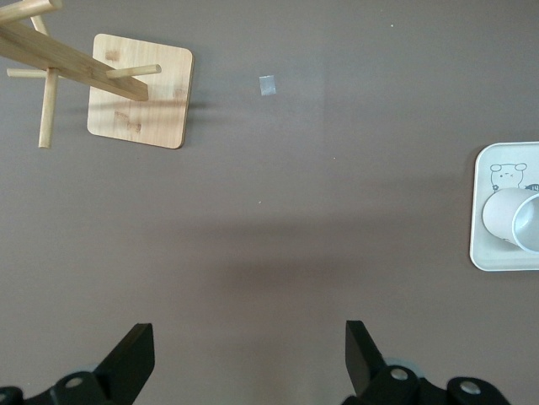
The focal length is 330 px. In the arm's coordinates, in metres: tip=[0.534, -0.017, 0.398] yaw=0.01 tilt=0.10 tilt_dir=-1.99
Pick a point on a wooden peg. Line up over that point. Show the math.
Wooden peg: at (150, 69)
Spot straight below the gripper: (276, 199)
Gap right in the image ≈ -0.139 m
Gap up in the image ≈ 0.182 m
Image right, in the arm's axes = (cos(yaw), sin(yaw)) = (cos(0.01), sin(0.01)) = (1.000, 0.010)
Image up, in the arm's axes = (-sin(yaw), cos(yaw)) = (-0.010, 1.000)
Move = gap right · image right + gap up · image up = -0.139 · (1.000, 0.010) + 0.182 · (-0.010, 1.000) = (-0.141, 0.181) m
New position = tip + move = (0.534, -0.017) + (-0.141, 0.181) = (0.393, 0.164) m
Length of the move = √((-0.141)² + 0.181²) = 0.229 m
Lined up already (within 0.02 m)? 0.229 ≥ 0.02, so no
